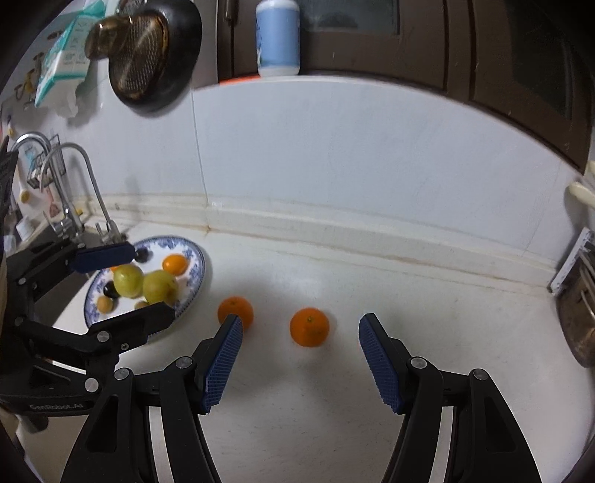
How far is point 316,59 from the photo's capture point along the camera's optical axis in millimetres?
247

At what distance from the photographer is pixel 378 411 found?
0.171 meters

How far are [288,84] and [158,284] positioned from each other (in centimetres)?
29.3

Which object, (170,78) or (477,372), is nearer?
(477,372)

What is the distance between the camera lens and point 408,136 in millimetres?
237

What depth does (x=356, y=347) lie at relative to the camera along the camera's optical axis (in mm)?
229

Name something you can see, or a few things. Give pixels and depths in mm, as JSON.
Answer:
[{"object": "blue-patterned white plate", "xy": [195, 277], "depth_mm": 289}]

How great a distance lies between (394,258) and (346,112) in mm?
225

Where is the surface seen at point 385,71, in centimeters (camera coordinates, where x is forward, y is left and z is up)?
(23.6, -12.4, 26.7)

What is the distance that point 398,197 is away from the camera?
11.54 inches

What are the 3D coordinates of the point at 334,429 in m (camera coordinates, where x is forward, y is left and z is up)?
(0.161, -0.031, -0.156)

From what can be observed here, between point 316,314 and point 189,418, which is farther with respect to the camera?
point 316,314

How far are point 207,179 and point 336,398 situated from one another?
0.366m

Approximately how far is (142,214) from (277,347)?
0.433 meters

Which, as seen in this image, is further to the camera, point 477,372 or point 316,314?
point 316,314

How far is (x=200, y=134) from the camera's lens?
11.78 inches

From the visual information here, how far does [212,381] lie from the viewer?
7.3 cm

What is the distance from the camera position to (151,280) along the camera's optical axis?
0.778 feet
